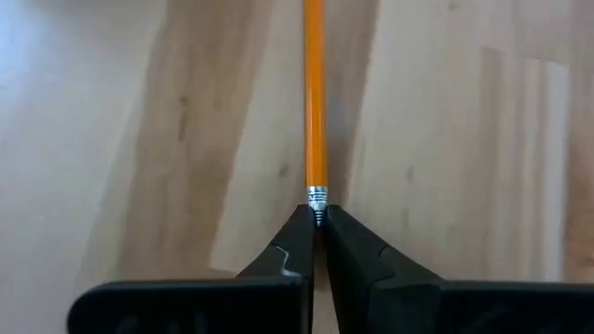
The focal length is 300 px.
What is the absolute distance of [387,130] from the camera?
122 millimetres

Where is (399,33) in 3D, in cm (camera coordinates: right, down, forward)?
(4.4, -5.9, 12.9)

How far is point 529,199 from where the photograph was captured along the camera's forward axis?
0.395 feet

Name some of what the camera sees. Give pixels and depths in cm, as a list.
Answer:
- orange pencil (315,93): 11.5 cm

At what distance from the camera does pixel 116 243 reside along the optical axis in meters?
0.11

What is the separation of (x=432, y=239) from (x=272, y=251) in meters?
0.07

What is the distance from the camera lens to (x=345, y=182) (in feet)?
0.39

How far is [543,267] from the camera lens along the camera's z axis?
0.12m

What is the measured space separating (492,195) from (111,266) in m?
0.15

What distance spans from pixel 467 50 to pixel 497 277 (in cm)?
9.5

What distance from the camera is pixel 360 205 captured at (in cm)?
11.6

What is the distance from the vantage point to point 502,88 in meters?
0.13

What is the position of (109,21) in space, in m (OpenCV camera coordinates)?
(-0.078, -0.061, 0.123)

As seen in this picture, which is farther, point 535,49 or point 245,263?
point 535,49

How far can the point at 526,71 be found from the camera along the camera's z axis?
130mm

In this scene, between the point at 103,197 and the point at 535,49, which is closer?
the point at 103,197

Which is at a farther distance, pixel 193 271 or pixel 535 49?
pixel 535 49

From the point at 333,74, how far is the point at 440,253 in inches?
3.25
